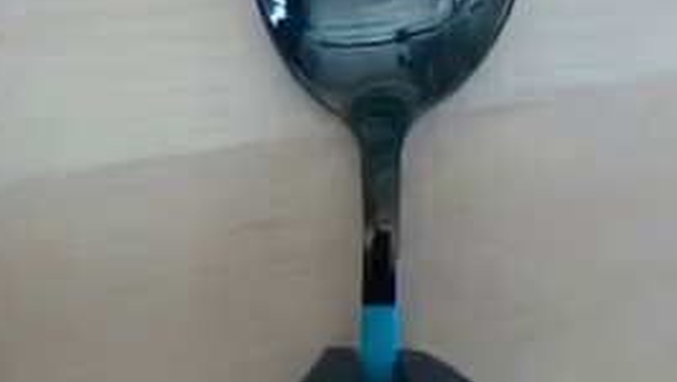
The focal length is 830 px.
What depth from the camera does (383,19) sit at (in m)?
0.107

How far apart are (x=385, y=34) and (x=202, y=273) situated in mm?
40

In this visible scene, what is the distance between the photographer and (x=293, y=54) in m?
0.108

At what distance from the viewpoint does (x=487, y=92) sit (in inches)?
4.54

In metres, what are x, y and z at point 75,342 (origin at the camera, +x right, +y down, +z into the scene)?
(-0.037, 0.021, 0.113)

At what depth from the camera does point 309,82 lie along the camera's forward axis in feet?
0.356

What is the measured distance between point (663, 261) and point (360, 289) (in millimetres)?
41

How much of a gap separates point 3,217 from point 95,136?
1.7 centimetres

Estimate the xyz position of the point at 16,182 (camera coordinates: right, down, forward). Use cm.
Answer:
(-4.5, -0.1, 11.3)

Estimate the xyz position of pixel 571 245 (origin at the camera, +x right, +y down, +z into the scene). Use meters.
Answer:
(0.031, 0.008, 0.114)

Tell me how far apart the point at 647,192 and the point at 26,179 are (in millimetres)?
85

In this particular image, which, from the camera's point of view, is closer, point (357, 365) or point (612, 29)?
point (357, 365)

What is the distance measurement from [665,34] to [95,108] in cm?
7.8

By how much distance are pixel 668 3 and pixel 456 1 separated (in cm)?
3.1

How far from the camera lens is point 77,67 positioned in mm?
114

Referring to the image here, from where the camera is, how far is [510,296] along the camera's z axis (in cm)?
11.4

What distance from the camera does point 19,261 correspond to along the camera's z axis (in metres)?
0.113

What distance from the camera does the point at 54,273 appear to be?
0.113 metres

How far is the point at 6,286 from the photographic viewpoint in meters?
0.113

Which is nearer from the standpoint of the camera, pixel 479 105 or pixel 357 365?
pixel 357 365
